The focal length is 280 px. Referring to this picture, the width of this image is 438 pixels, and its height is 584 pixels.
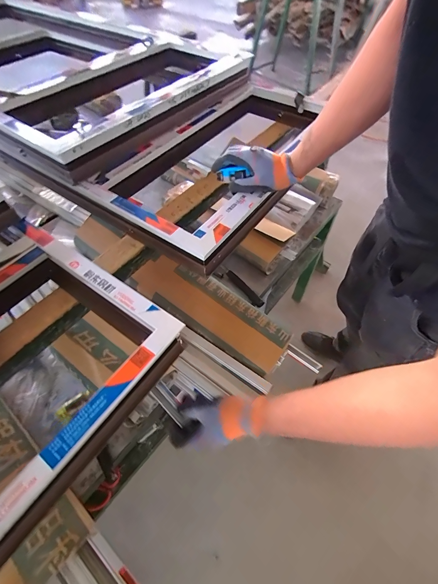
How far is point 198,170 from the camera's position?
3.163ft

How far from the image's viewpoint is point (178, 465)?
1.08 meters

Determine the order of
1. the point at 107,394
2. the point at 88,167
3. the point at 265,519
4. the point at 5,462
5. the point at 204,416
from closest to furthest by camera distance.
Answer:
the point at 107,394 < the point at 204,416 < the point at 5,462 < the point at 88,167 < the point at 265,519

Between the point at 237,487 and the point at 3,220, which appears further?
the point at 237,487

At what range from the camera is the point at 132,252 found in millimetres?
553

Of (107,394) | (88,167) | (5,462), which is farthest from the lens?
(88,167)

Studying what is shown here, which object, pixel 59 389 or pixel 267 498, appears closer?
pixel 59 389

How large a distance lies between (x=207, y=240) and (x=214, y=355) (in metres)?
0.25

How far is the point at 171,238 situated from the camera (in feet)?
1.59

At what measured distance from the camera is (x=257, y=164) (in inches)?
20.29

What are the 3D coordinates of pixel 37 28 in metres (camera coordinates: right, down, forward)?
(-0.790, -1.146, 1.224)

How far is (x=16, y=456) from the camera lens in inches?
18.86

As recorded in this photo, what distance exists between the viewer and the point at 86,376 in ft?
1.78

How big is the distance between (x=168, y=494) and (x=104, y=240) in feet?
3.05

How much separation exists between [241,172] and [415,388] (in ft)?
1.45

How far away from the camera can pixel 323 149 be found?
49.4 cm

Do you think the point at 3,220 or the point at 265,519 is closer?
the point at 3,220

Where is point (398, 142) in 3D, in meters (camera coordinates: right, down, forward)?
(0.183, -0.152, 0.286)

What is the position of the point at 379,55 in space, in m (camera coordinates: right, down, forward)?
(0.225, -0.331, 0.395)

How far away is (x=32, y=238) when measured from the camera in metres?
0.48

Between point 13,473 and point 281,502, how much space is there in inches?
40.05

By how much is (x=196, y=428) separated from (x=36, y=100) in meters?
0.83

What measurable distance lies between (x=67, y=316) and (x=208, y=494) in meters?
0.96
